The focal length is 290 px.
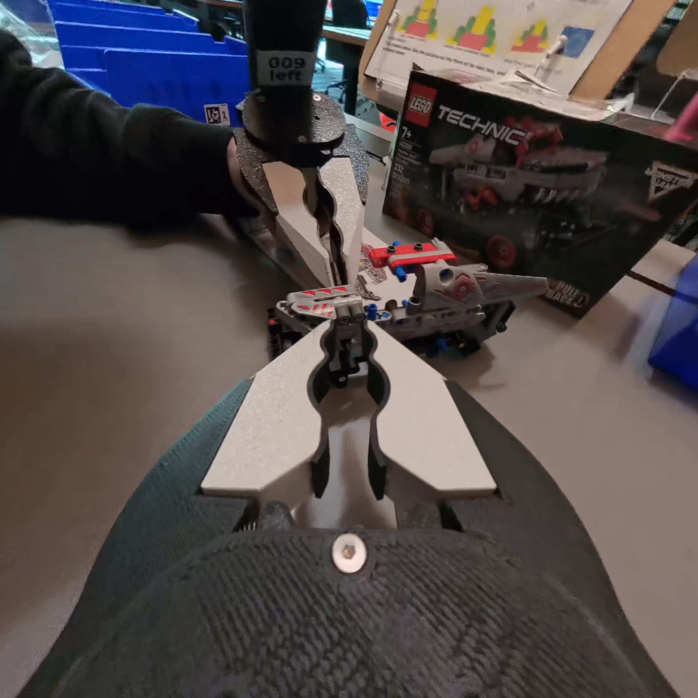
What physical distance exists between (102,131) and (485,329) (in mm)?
361

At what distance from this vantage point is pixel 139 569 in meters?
0.051

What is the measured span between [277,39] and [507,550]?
26.3 cm

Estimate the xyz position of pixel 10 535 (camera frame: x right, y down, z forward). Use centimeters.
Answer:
(-15.4, 8.5, 13.3)

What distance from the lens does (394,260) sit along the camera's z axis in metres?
0.156

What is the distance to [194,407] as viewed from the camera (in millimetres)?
184

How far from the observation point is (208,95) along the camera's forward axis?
0.455m

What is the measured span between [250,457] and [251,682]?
0.124 ft

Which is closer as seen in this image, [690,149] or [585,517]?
[585,517]

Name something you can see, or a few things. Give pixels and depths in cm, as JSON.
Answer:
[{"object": "model", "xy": [415, 313], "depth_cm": 16.7}, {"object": "lego set box", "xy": [529, 181], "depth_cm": 26.3}]

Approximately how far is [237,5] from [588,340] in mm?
3750

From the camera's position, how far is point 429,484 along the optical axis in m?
0.064

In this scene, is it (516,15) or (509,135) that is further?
(516,15)

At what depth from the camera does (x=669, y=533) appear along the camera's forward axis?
168 millimetres

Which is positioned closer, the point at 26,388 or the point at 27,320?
the point at 26,388

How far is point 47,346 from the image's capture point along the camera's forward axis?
0.653 feet

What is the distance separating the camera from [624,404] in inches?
8.94

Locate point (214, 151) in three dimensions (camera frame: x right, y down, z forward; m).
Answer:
(-0.118, -0.174, 0.257)
